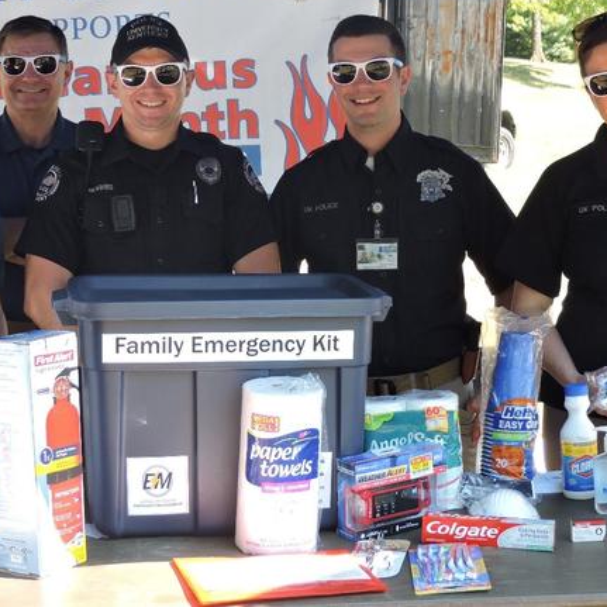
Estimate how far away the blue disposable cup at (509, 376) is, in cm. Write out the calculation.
Edges: (507, 331), (494, 411)
Actual size ≈ 15.6 cm
Size in the image = √((507 - 494)² + (411 - 331)²) = 81 px
Focal length ≈ 1140 px
Depth = focal length · actual size / size in the image = 1140 · 15.6 / 81 = 219.6 cm
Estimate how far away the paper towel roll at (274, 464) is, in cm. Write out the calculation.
Edges: (284, 375), (275, 554)
Actual size ≈ 29.2 cm
Size in the image = √((284 - 275)² + (554 - 375)²) = 179 px
Depth = focal length · actual size / size in the image = 1140 · 29.2 / 179 = 186.0 cm
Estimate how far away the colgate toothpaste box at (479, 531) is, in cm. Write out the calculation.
Edges: (420, 527), (554, 536)
Actual size ≈ 23.0 cm
Size in the image = √((554 - 420)² + (536 - 527)²) = 134 px
Depth = focal length · actual size / size in the image = 1140 · 23.0 / 134 = 195.7 cm
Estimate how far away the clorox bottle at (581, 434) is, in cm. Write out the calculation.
Edges: (578, 382), (578, 499)
Actual size ≈ 22.5 cm
Size in the image = 499 - 382 = 117 px
Depth = focal length · actual size / size in the image = 1140 · 22.5 / 117 = 219.2 cm
